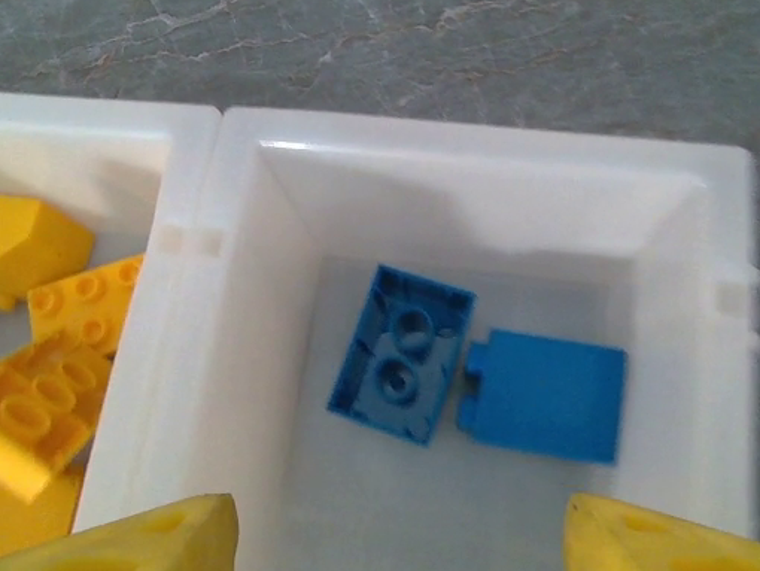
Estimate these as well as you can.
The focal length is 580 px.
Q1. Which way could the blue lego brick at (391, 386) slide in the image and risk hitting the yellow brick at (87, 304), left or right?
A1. left

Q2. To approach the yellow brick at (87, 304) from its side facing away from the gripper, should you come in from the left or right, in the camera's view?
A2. left

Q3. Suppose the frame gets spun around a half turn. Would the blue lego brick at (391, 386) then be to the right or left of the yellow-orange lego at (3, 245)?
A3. left

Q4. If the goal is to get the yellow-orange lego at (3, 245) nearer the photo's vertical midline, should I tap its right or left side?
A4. left

